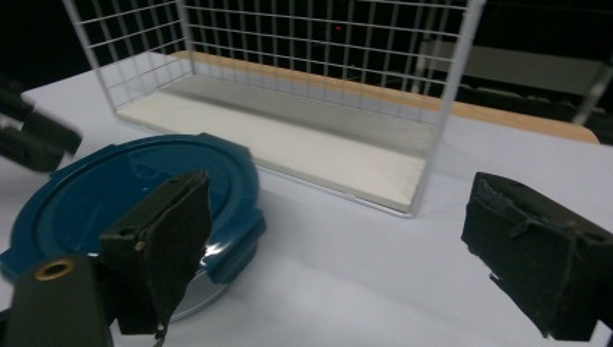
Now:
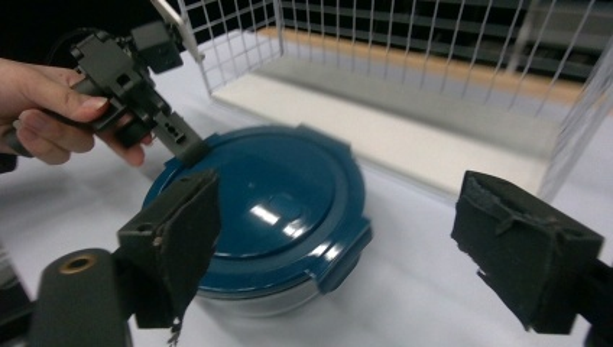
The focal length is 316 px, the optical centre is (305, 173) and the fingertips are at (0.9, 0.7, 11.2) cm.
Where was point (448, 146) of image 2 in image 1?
[346, 150]
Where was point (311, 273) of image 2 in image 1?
[205, 265]
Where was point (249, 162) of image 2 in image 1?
[145, 168]
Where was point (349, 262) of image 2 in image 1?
[242, 252]
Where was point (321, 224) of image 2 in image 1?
[215, 219]
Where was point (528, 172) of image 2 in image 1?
[411, 168]
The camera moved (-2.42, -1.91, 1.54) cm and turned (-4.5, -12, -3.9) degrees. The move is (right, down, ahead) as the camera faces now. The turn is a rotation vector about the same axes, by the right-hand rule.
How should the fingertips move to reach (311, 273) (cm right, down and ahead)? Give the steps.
Same point in image 1: (205, 265)
Lens distortion: small
With the camera's turn undone = (205, 265) rotated by (4.5, 12, 3.9) degrees = (271, 231)
Parallax in y = 231 - 273 = -42 px
Pixels from centre = 231 - 173 = 58 px
Depth = (focal length × move down - pixels from centre × move ahead) / parallax = (316 × (-1.91) - 58 × 1.54) / (-42) = (-603.56 - 89.32) / (-42) = -692.88 / (-42) = 16.5 cm
Right of the camera = (x - centre x) × depth / focal length = (311 - 305) × 16.5 / 316 = 0.3 cm
Down from the camera = (y - centre y) × depth / focal length = (273 - 173) × 16.5 / 316 = 5.2 cm
Offset = (right, down, depth) - fingertips = (0.3, 5.2, 16.5) - (0.9, 0.7, 11.2) = (-0.6, 4.5, 5.3) cm
Would closing now pinch that exact spot? no
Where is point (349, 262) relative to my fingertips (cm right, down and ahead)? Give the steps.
Same point in image 1: (242, 252)
Lens distortion: small
With the camera's turn undone = (242, 252) rotated by (4.5, 12, 3.9) degrees = (305, 223)
Parallax in x = 305 - 349 = -44 px
Pixels from centre = 305 - 305 = 0 px
Depth = (focal length × move right - pixels from centre × move ahead) / parallax = (316 × (-2.42) - 0 × 1.54) / (-44) = (-764.72 - 0) / (-44) = -764.72 / (-44) = 17.4 cm
Right of the camera = (x - centre x) × depth / focal length = (349 - 305) × 17.4 / 316 = 2.4 cm
Down from the camera = (y - centre y) × depth / focal length = (262 - 173) × 17.4 / 316 = 4.9 cm
Offset = (right, down, depth) - fingertips = (2.4, 4.9, 17.4) - (0.9, 0.7, 11.2) = (1.5, 4.2, 6.2) cm
Would closing now pinch that exact spot? no
